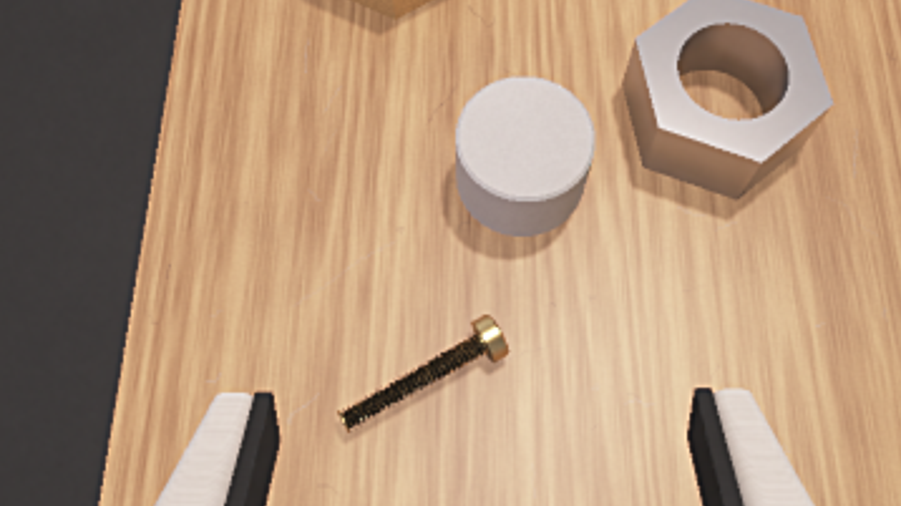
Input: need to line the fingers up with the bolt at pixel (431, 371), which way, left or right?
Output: It's left for the bolt at pixel (431, 371).
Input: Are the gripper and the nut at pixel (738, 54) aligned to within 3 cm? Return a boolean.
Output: False
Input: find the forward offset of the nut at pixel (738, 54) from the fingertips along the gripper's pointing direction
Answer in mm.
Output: That'd be 107 mm.
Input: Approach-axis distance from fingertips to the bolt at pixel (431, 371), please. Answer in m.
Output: About 0.047 m along the axis.
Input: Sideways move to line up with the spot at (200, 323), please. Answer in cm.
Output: 5.9 cm left or so.
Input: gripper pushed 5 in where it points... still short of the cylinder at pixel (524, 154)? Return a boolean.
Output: False
